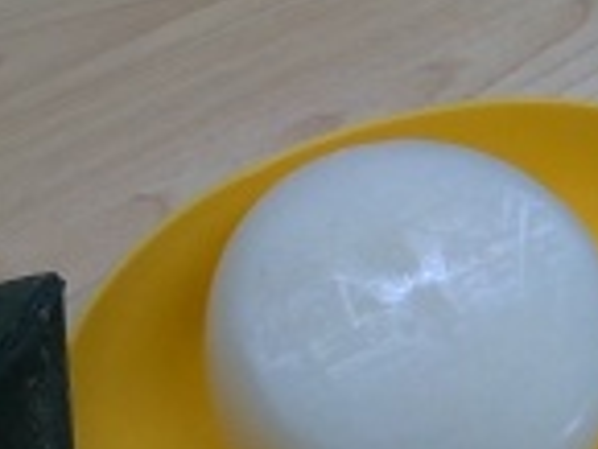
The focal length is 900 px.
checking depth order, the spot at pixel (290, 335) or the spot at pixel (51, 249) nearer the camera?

The spot at pixel (290, 335), by the look of it.

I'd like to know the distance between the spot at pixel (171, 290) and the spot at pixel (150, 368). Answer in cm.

I get 1.4 cm.

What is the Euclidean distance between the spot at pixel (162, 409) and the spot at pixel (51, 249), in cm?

I'd say 7.5 cm.

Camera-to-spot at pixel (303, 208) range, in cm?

It's about 14.3 cm away.

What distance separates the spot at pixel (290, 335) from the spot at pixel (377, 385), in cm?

It comes to 1.5 cm.

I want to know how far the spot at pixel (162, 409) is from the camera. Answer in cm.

Somewhere near 14.9 cm.

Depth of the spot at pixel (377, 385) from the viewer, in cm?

Around 12.7 cm.

